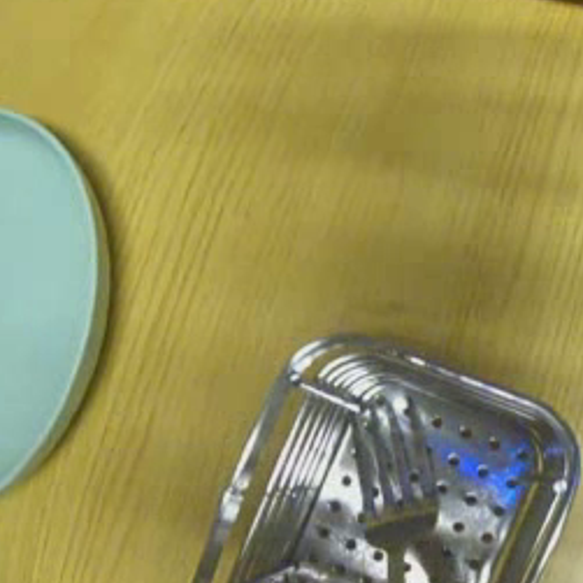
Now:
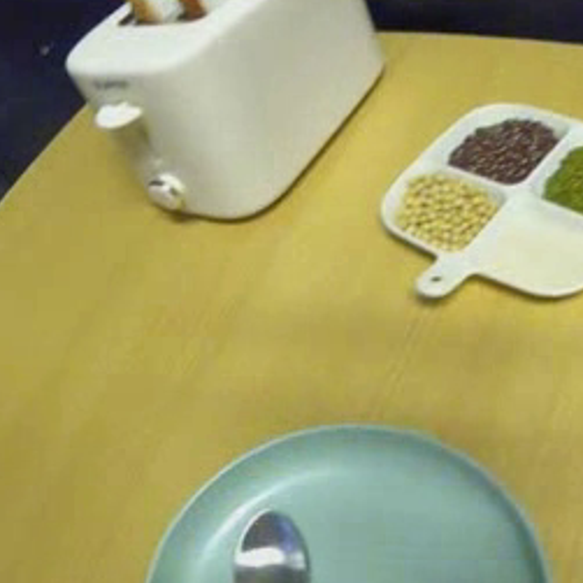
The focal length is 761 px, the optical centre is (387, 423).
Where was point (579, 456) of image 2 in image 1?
[176, 112]
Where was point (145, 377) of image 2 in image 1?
out of view
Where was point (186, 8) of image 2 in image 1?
out of view
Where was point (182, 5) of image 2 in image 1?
out of view
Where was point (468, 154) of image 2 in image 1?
out of view
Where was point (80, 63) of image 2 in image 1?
out of view
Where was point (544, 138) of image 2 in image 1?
out of view
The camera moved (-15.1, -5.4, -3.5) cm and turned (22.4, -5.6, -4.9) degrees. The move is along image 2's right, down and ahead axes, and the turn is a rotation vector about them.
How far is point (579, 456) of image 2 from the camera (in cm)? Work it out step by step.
Match in image 1: (176, 112)
Lens distortion: too large to triangulate
Depth by eye ≈ 38.1 cm
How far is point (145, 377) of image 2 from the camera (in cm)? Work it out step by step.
Match in image 1: out of view, so can't triangulate
Depth by eye ≈ 47.4 cm
